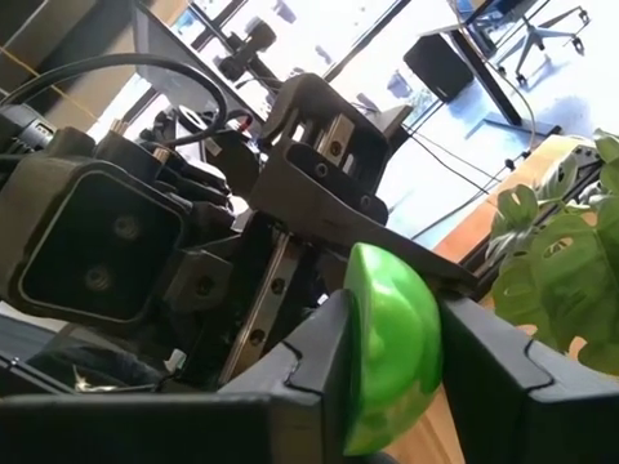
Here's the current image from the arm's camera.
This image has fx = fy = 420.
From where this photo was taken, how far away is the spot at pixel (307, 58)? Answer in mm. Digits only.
3112

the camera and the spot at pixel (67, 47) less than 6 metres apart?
yes

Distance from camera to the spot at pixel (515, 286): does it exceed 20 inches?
no

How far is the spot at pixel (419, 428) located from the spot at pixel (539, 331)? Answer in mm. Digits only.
284

